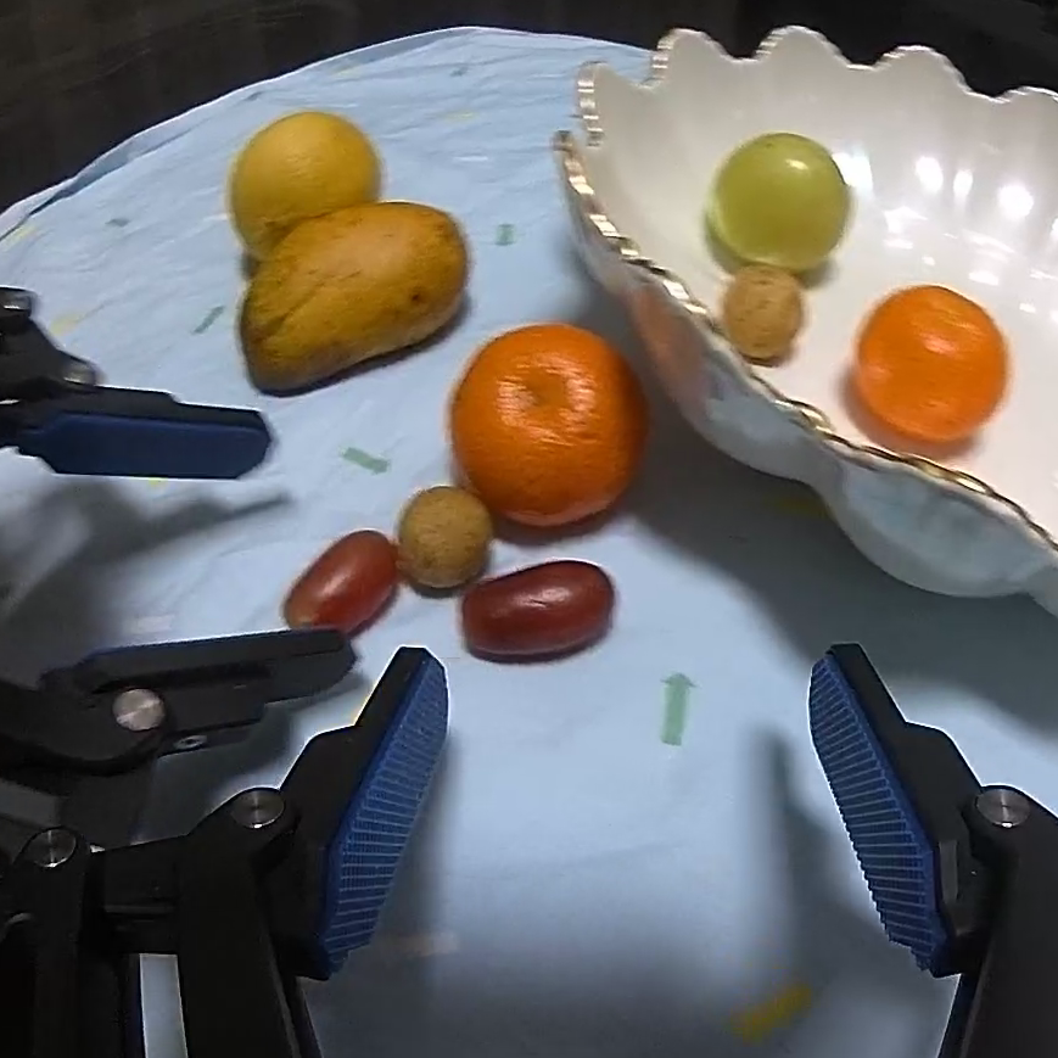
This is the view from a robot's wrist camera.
If a box is put right beside the yellow fruit at pixel <308, 166> on its left-hand side in the picture, is it horizontally closer to the small orange at pixel <544, 419> than the yellow fruit at pixel <308, 166> is? No.
If the small orange at pixel <544, 419> should be pushed away from the green grape at pixel <782, 199>, do the fingers go on its left or right side in the camera image? Right.
Measuring horizontal pixel position from the image's left edge, is the green grape at pixel <782, 199> nearer to that edge than the yellow fruit at pixel <308, 166>? No.
